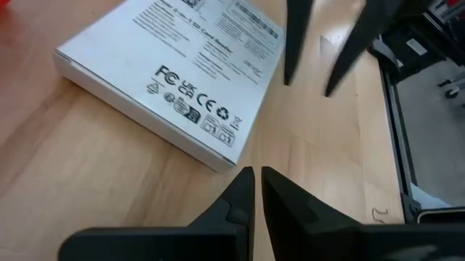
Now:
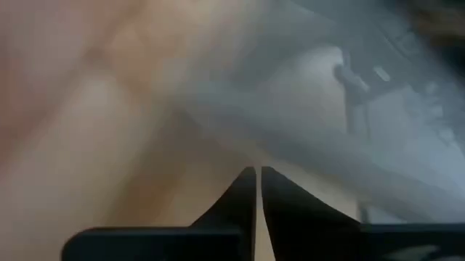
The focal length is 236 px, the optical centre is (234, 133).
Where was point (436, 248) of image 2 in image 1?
on the gripper
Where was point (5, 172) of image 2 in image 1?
[53, 145]
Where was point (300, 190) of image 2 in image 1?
on the gripper
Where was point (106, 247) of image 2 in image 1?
on the gripper
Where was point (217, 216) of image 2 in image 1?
on the gripper
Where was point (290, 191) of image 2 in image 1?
on the gripper
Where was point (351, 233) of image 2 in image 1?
on the gripper
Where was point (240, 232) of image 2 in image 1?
on the gripper
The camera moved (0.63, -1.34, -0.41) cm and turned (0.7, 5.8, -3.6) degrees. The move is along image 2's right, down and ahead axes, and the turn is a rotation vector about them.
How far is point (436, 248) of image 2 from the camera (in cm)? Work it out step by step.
In image 1: it moves with the camera, so can't triangulate
Estimated depth ≈ 3.5 cm
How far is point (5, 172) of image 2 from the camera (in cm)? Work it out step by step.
In image 1: (53, 145)
Lens distortion: small
Without the rotation = (53, 145) rotated by (-0.7, -5.8, 3.6) degrees = (11, 136)
Disparity in y = 136 - 172 = -36 px
Pixels from centre = 136 - 133 = 3 px
Depth = (focal length * move down - pixels from centre * move ahead) / disparity = (236 * (-1.34) - 3 * (-0.41)) / (-36) = (-316.24 - (-1.23)) / (-36) = -315.01 / (-36) = 8.8 cm
